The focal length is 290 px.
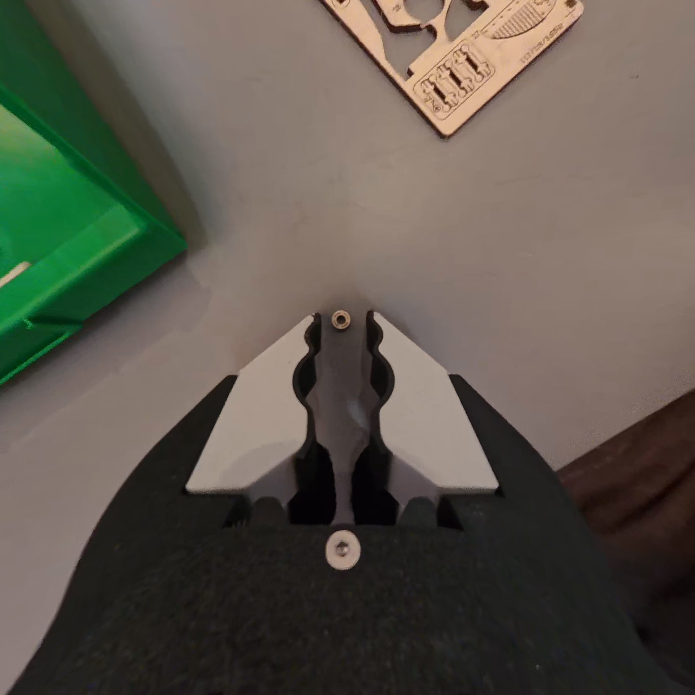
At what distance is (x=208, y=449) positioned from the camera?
71mm

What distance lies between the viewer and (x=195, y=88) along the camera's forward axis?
6.16 inches

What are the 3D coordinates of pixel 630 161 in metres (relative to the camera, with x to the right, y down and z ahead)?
(0.146, -0.096, 0.151)

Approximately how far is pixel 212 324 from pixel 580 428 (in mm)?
204

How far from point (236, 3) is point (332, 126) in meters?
0.083

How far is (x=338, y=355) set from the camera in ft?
0.515

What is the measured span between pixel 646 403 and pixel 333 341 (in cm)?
16.7

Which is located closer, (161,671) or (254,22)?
(161,671)

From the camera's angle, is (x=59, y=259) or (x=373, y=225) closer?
(x=59, y=259)

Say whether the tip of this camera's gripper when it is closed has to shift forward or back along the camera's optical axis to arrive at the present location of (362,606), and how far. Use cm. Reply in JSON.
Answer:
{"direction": "back", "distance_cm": 10.9}

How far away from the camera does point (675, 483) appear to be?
189mm

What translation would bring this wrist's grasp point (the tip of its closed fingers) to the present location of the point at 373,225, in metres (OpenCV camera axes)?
(0.014, -0.051, 0.003)

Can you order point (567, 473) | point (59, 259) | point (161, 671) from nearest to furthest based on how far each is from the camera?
point (161, 671)
point (59, 259)
point (567, 473)

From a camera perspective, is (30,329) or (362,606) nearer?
(362,606)

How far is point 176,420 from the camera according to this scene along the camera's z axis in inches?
6.29

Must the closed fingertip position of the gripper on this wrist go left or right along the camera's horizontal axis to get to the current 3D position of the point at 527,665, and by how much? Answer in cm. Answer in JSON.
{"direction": "right", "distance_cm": 2.4}

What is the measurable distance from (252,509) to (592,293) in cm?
18.5

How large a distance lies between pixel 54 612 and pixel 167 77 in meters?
0.300

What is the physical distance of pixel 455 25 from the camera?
0.152 meters

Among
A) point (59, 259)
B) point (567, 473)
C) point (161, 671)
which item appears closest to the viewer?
point (161, 671)

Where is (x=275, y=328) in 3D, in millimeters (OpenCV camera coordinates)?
(-39, -10, 158)

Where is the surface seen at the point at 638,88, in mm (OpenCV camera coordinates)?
(149, -133, 150)

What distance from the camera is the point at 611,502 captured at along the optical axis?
199 millimetres

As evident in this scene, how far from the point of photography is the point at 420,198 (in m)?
0.154

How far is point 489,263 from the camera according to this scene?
154 millimetres

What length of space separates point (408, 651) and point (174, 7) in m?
0.271

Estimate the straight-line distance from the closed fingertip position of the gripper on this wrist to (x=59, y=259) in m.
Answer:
0.116
